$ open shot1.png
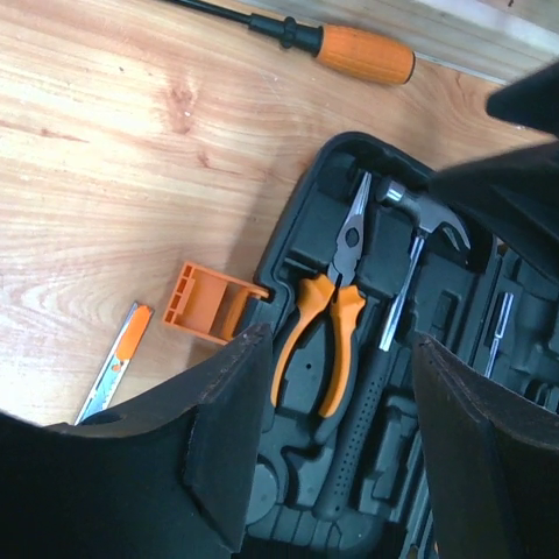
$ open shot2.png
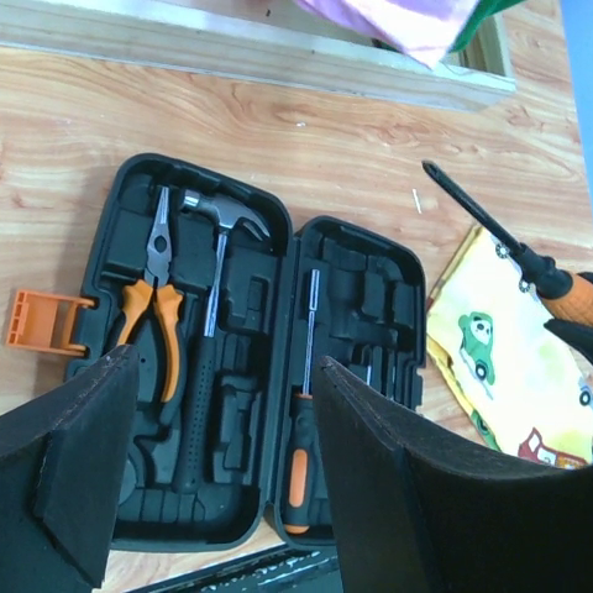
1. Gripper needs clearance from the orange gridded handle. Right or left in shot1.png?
Left.
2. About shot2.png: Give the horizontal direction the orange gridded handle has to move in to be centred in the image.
Left.
